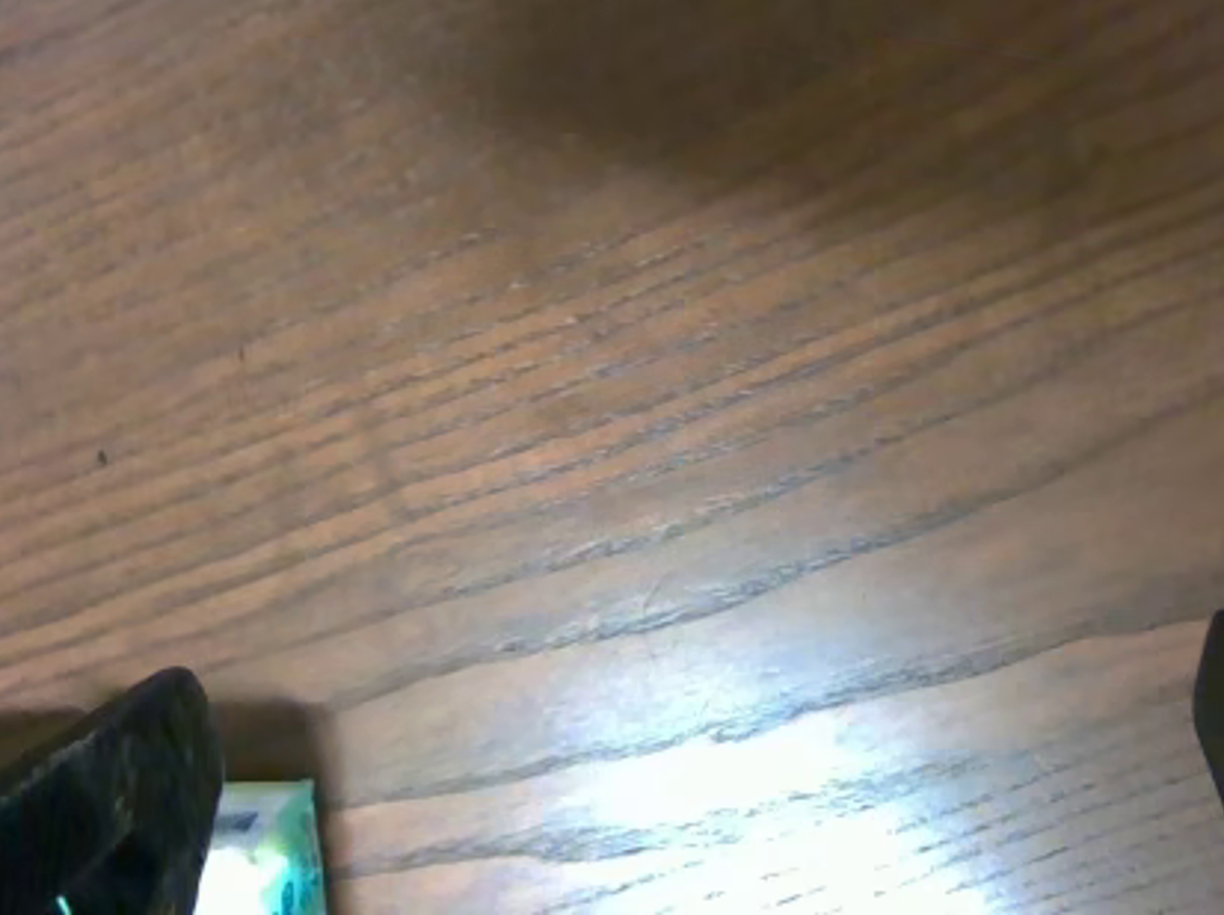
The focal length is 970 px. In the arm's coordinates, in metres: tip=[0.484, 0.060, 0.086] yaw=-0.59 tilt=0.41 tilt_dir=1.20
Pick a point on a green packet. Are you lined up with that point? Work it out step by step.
Green packet: at (265, 854)
Going straight down, the gripper lands at: (723, 542)
Error right in the image ≈ -0.084 m
Error up in the image ≈ -0.058 m
Image right, in the arm's axes = (cos(yaw), sin(yaw)) = (cos(-0.59), sin(-0.59)) = (0.831, -0.556)
Image up, in the arm's axes = (-sin(yaw), cos(yaw)) = (0.556, 0.831)
Move = error right × image right + error up × image up = -0.084 × (0.831, -0.556) + (-0.058) × (0.556, 0.831) = (-0.102, -0.001) m
New position = tip + move = (0.484, 0.060) + (-0.102, -0.001) = (0.382, 0.059) m
Length of the move = √((-0.102)² + (-0.001)²) = 0.102 m
Lined up (within 0.02 m)? 0.102 ≥ 0.02, so no
